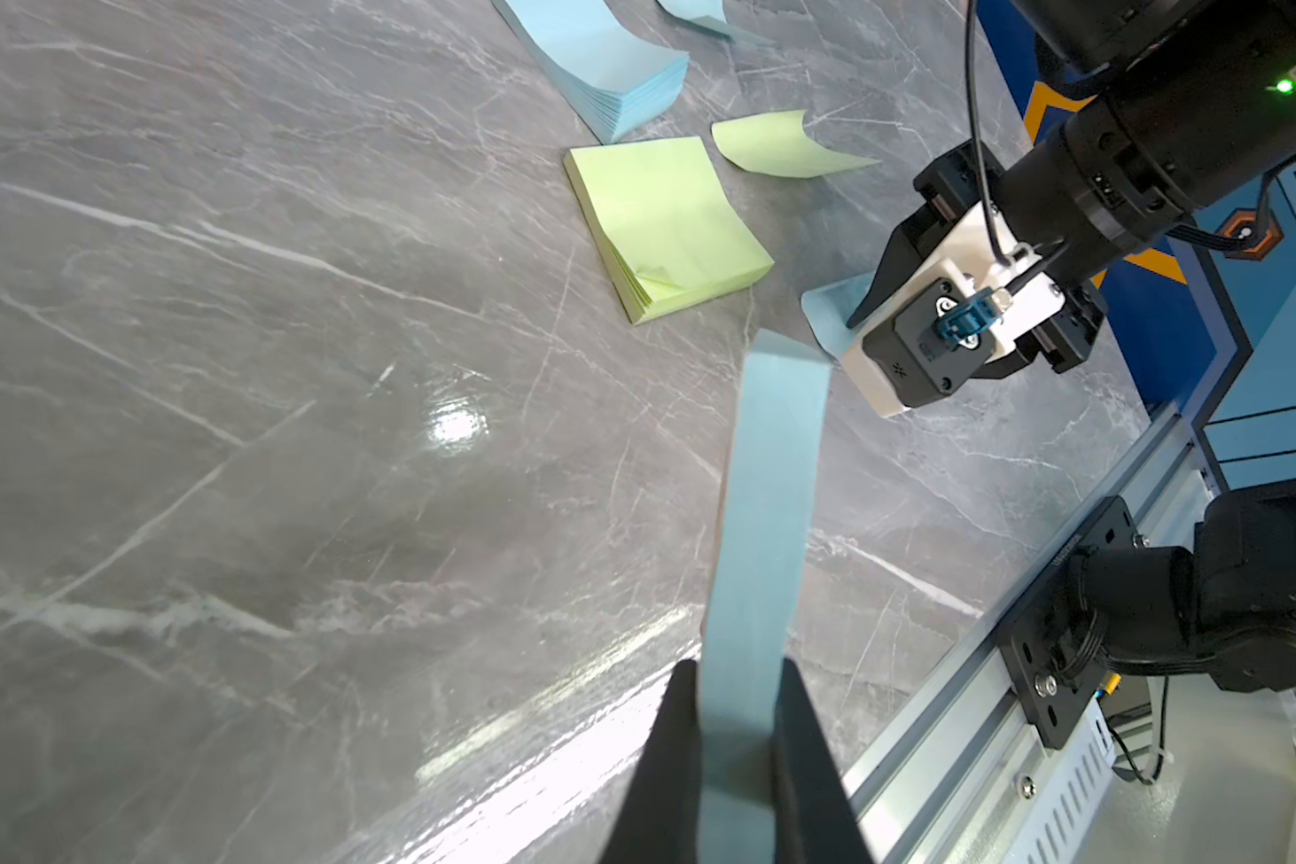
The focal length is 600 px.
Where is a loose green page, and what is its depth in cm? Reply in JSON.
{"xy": [780, 144], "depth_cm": 35.6}
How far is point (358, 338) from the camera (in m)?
0.200
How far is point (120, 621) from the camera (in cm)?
15.1
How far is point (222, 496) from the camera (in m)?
0.169
